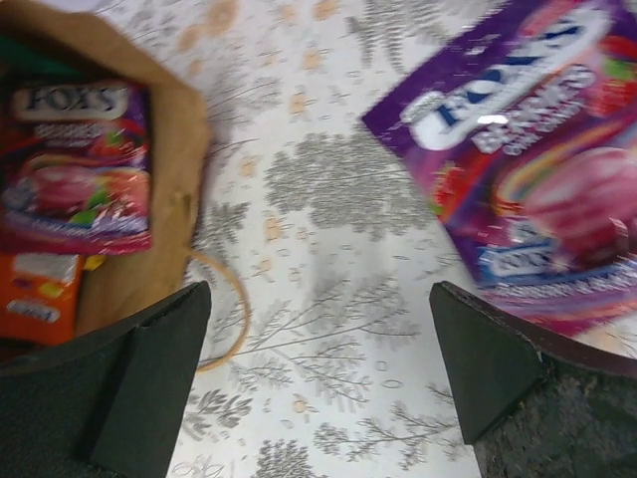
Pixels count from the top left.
The orange pack moves left: farther from gripper? Return a boolean. Answer: true
Would the berry pouch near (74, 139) remain out of reach after the fingertips travel 0.16 m straight toward it? Return a boolean. Answer: true
To drag the berry pouch across to the orange pack, does it go up or down in the image? Answer: down
